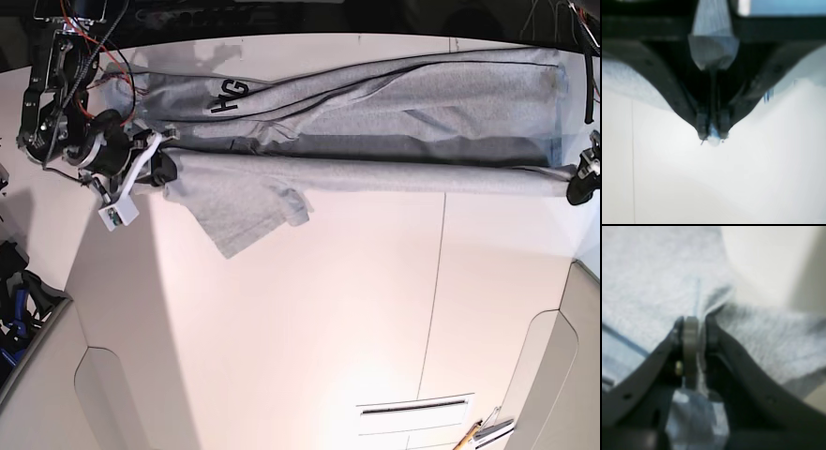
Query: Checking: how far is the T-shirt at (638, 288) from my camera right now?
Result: 14.6 centimetres
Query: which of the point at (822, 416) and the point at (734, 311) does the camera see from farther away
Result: the point at (734, 311)
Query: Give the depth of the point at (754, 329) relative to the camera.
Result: 13.7 centimetres
